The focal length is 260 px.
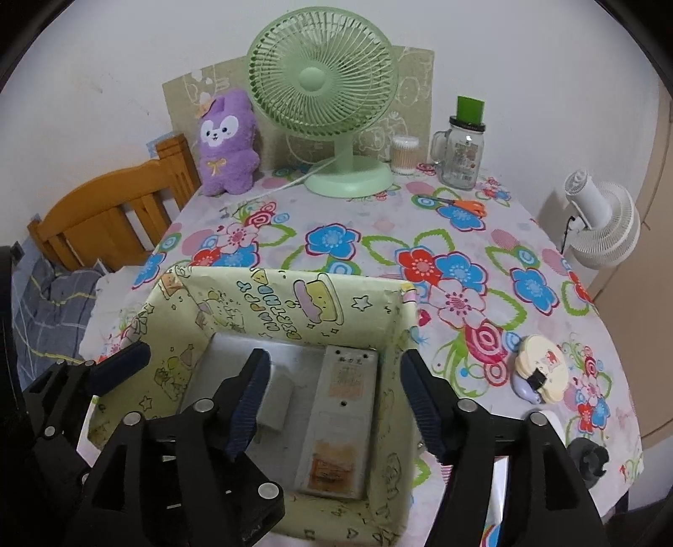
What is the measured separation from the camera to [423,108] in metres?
0.444

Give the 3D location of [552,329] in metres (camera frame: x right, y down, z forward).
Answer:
(0.263, 0.049, 0.227)

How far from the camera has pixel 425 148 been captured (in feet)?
1.685

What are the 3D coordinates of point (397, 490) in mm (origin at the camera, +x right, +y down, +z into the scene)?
(28, 89, 86)

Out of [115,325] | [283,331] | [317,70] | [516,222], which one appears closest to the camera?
[283,331]

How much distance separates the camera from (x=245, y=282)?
181 millimetres

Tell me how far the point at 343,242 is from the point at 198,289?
0.206m

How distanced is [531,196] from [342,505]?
85.9 centimetres

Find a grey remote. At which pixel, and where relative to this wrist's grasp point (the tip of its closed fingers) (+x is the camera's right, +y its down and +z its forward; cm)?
(337,420), offset (0.1, 5.9, 4.0)

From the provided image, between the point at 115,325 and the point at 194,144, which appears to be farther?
the point at 194,144

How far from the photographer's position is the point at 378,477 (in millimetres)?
120

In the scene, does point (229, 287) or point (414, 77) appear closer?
point (229, 287)

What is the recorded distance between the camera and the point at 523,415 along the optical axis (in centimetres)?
17.3

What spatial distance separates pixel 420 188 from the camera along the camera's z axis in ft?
1.459

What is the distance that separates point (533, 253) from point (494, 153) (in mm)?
361

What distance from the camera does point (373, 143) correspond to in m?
0.515

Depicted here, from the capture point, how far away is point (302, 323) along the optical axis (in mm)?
201

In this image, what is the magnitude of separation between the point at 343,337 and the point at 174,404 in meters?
0.162
